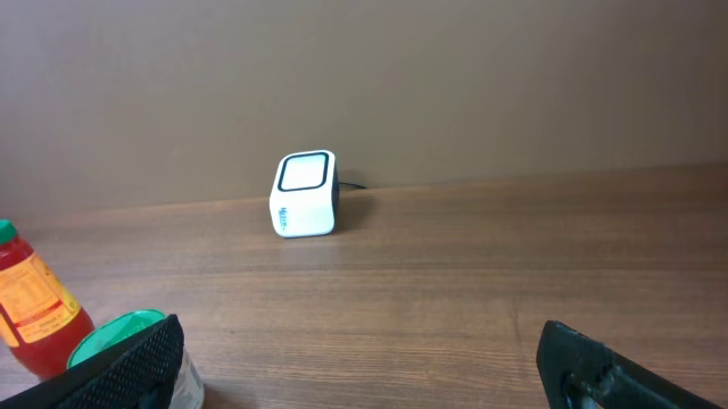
Question: Give the distance from the end effector fingertips to the sauce bottle.
a) 4 cm
b) 8 cm
c) 18 cm
d) 38 cm
Answer: d

